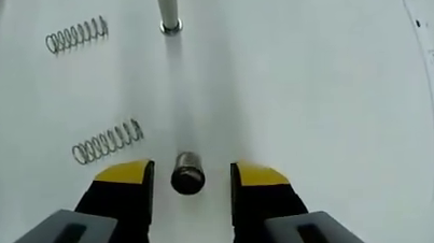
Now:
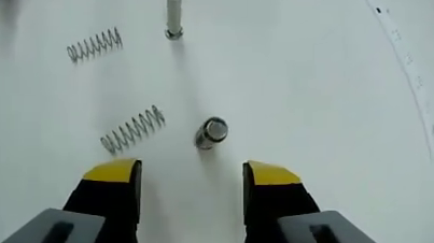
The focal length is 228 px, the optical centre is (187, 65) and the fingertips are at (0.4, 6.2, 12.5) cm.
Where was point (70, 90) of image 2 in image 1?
[49, 87]
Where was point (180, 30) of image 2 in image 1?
[177, 25]
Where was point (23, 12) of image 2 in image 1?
out of view
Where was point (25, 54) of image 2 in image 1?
[9, 39]
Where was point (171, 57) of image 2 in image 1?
[165, 55]
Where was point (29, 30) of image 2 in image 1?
[16, 11]
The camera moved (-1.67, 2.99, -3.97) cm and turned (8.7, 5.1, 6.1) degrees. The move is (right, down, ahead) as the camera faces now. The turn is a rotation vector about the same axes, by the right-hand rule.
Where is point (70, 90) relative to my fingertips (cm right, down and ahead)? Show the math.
Same point in image 1: (49, 87)
Lens distortion: significant, but it mostly cancels in the depth
Without the rotation = (49, 87) rotated by (-8.7, -5.1, -6.1) degrees = (20, 143)
Shift in y = 143 - 90 = 53 px
Pixels from centre = 143 - 65 = 78 px
Depth = (focal length · move down - pixels from centre · move ahead) / shift = (228 · 2.99 - 78 · (-3.97)) / 53 = (681.72 - (-309.66)) / 53 = 991.38 / 53 = 18.7 cm
Right of the camera ≈ -10.6 cm
Down from the camera ≈ 2.3 cm
From the fingertips = (right, down, depth) - fingertips = (-10.6, 2.3, 18.7) - (0.4, 6.2, 12.5) = (-11.0, -3.9, 6.2) cm
Is that point where the fingertips would close? no
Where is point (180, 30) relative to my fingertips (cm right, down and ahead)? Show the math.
Same point in image 1: (177, 25)
Lens distortion: small
Without the rotation = (177, 25) rotated by (-8.7, -5.1, -6.1) degrees = (154, 62)
Shift in y = 62 - 30 = 32 px
Pixels from centre = 62 - 65 = -3 px
Depth = (focal length · move down - pixels from centre · move ahead) / shift = (228 · 2.99 - (-3) · (-3.97)) / 32 = (681.72 - 11.91) / 32 = 669.81 / 32 = 20.9 cm
Right of the camera = (x - centre x) · depth / focal length = (180 - 187) · 20.9 / 228 = -0.6 cm
Down from the camera = (y - centre y) · depth / focal length = (30 - 65) · 20.9 / 228 = -3.2 cm
From the fingertips = (right, down, depth) - fingertips = (-0.6, -3.2, 20.9) - (0.4, 6.2, 12.5) = (-1.0, -9.4, 8.4) cm
Is that point where the fingertips would close? no
